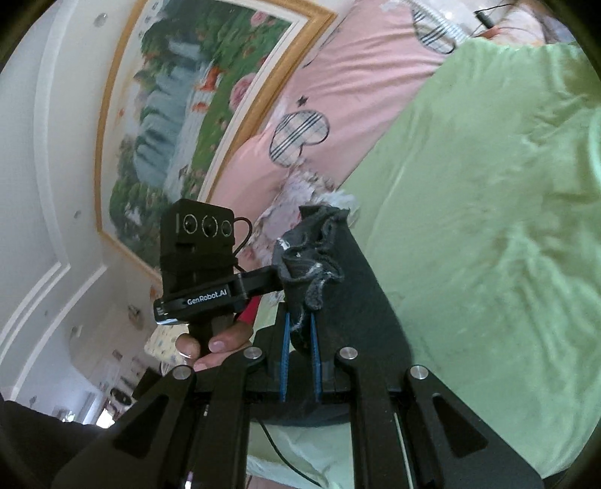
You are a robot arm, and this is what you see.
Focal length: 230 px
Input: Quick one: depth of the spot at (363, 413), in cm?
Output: 5.1 centimeters.
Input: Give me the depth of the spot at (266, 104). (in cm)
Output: 77.7 centimeters.
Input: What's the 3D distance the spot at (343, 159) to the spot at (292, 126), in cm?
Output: 19.5 centimeters.
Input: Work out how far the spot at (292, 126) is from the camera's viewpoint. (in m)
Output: 0.665 meters.
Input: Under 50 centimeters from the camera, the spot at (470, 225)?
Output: Yes.
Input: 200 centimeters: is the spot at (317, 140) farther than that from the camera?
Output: No.
